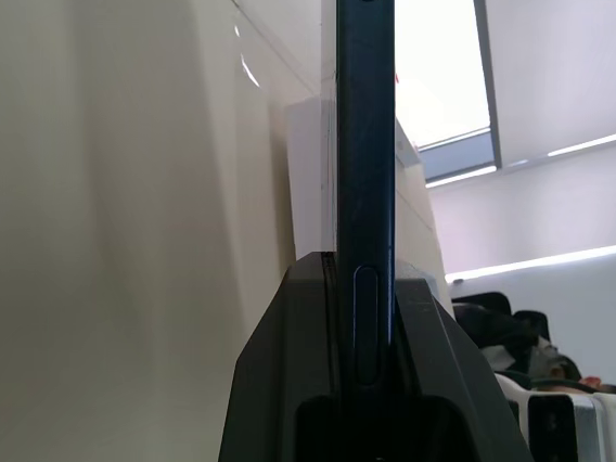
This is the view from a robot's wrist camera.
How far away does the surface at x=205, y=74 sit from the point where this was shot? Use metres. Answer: ~0.198 metres
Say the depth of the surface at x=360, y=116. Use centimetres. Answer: ~6.3 centimetres
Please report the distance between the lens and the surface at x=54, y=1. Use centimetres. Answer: ~12.9 centimetres
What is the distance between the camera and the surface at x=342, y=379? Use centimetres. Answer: ~6.3 centimetres
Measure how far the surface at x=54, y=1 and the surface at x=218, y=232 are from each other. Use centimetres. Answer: ~9.7 centimetres
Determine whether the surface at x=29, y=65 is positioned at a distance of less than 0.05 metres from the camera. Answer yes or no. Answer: no
